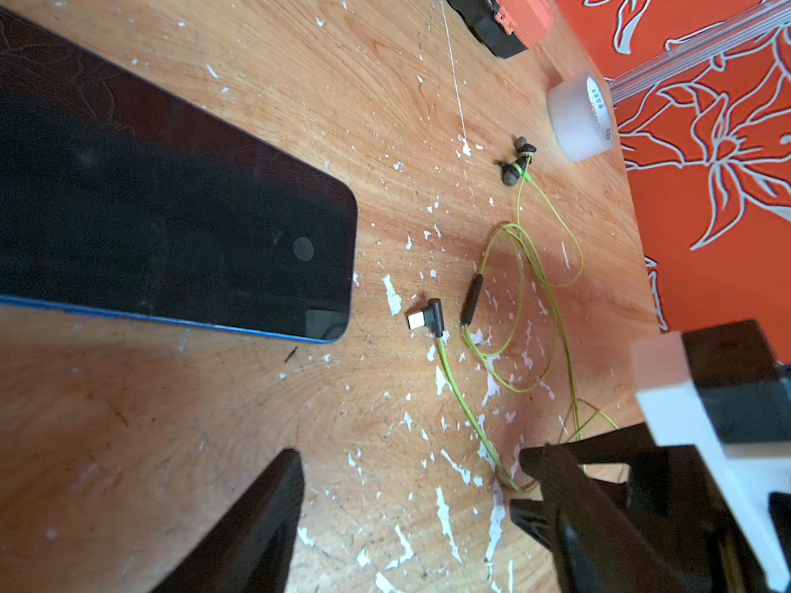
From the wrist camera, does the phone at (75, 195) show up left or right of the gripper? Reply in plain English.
Measured against the claw, the phone at (75, 195) lies left.
